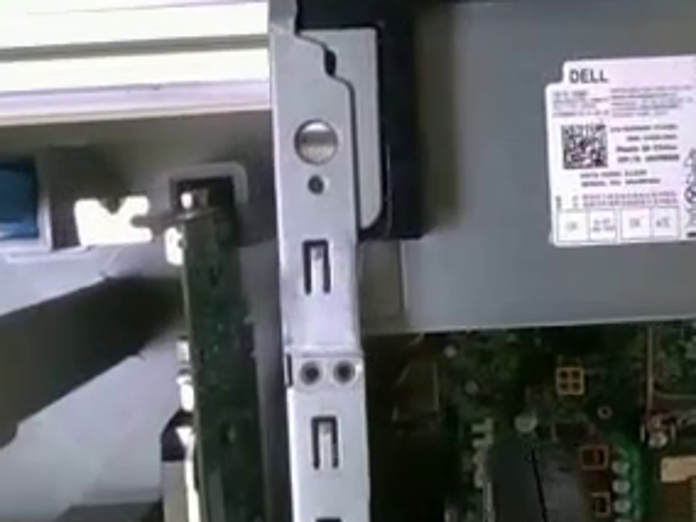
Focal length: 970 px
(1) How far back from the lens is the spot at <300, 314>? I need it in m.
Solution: 0.212 m
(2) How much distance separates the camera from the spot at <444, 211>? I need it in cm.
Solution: 22.1 cm
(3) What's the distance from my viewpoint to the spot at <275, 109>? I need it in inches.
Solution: 8.2 in
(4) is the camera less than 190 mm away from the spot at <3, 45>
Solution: Nope
